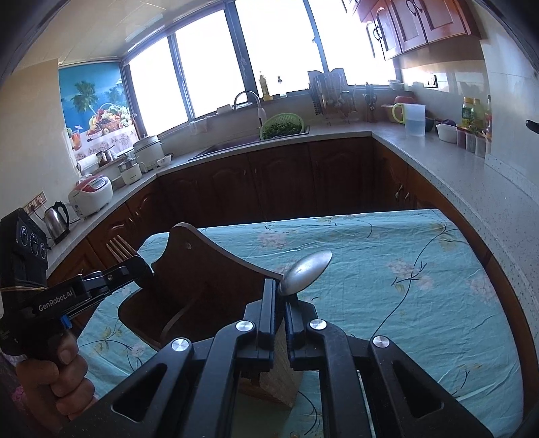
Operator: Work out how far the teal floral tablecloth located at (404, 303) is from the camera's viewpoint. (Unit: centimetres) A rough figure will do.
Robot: 23 centimetres
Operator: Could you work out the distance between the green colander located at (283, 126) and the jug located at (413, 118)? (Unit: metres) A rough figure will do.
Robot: 0.82 metres
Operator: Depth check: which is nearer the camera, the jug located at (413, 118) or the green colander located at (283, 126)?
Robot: the jug
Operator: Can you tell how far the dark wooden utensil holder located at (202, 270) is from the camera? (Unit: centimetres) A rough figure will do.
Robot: 14 centimetres
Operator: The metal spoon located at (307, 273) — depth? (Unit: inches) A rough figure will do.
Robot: 4 inches
